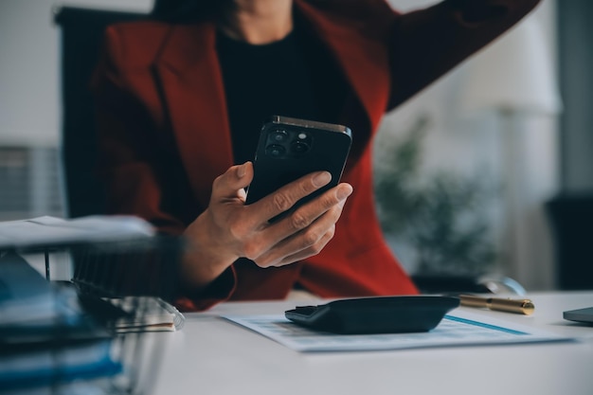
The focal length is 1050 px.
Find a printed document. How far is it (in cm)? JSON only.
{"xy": [437, 336], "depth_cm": 83.2}
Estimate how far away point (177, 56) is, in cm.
135.3
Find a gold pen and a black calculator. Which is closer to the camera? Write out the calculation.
Gold pen: at (498, 304), depth: about 101.2 cm
Black calculator: at (375, 314), depth: about 82.8 cm
Depths: 82.8 < 101.2
Closer to the camera: black calculator
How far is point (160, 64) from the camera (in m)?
1.331
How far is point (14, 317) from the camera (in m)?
0.639
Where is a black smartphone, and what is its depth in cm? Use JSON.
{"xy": [297, 154], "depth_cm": 91.5}
